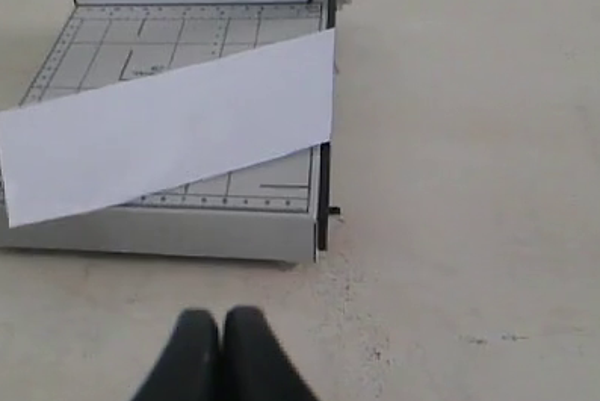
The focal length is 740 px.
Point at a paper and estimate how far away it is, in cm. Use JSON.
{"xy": [124, 141], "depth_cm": 39.5}
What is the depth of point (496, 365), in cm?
31.7
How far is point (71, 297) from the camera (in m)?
0.37
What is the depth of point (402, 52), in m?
0.51
